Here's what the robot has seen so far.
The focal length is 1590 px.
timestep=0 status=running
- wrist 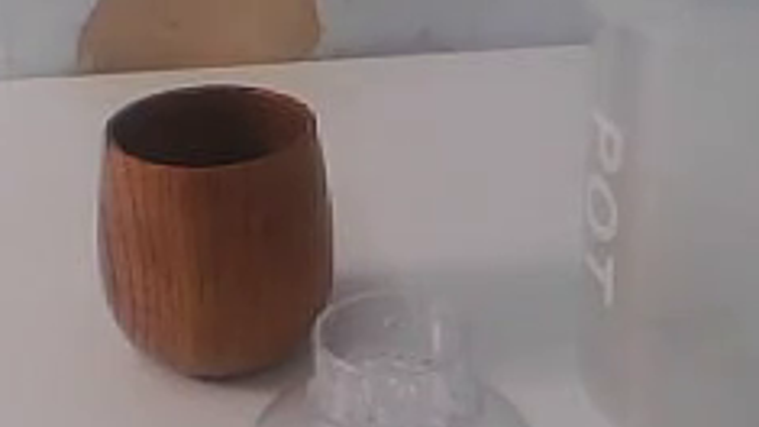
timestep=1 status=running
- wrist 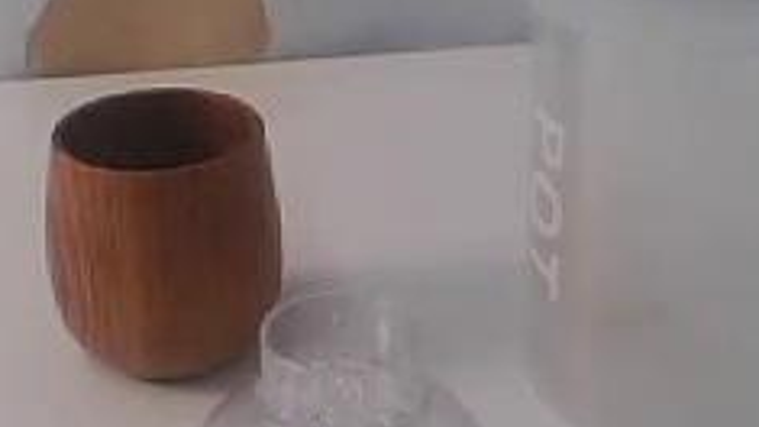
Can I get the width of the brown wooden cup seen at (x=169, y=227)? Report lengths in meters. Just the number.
0.073
